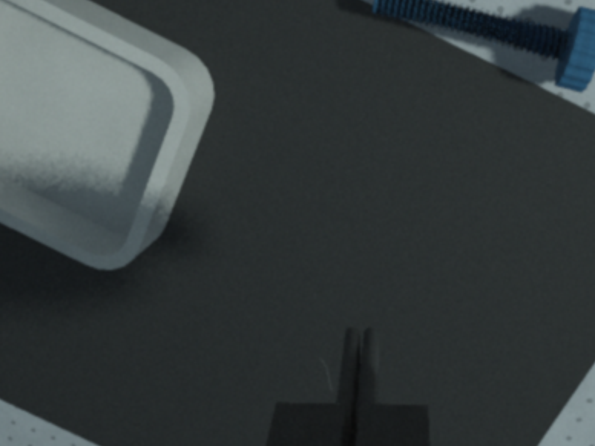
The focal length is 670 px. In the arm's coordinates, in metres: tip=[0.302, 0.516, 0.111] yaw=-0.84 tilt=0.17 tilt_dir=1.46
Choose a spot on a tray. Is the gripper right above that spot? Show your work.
Tray: pixel (57, 109)
Where the gripper would land: (415, 187)
Offset right in the image ≈ -0.151 m
Offset up in the image ≈ 0.028 m
Image right, in the arm's axes = (cos(yaw), sin(yaw)) = (cos(-0.84), sin(-0.84)) = (0.667, -0.745)
Image up, in the arm's axes = (-sin(yaw), cos(yaw)) = (0.745, 0.667)
Move = offset right × image right + offset up × image up = -0.151 × (0.667, -0.745) + 0.028 × (0.745, 0.667) = (-0.080, 0.131) m
New position = tip + move = (0.302, 0.516) + (-0.080, 0.131) = (0.222, 0.647) m
Length of the move = √((-0.080)² + 0.131²) = 0.153 m
Lined up (within 0.02 m)? 0.153 ≥ 0.02, so no
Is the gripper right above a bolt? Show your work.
Bolt: pixel (534, 37)
Where the gripper would land: (415, 187)
Offset right in the image ≈ 0.043 m
Offset up in the image ≈ 0.064 m
Image right, in the arm's axes = (cos(yaw), sin(yaw)) = (cos(-0.84), sin(-0.84)) = (0.667, -0.745)
Image up, in the arm's axes = (-sin(yaw), cos(yaw)) = (0.745, 0.667)
Move = offset right × image right + offset up × image up = 0.043 × (0.667, -0.745) + 0.064 × (0.745, 0.667) = (0.076, 0.011) m
New position = tip + move = (0.302, 0.516) + (0.076, 0.011) = (0.378, 0.527) m
Length of the move = √(0.076² + 0.011²) = 0.077 m
Lined up (within 0.02 m)? 0.077 ≥ 0.02, so no
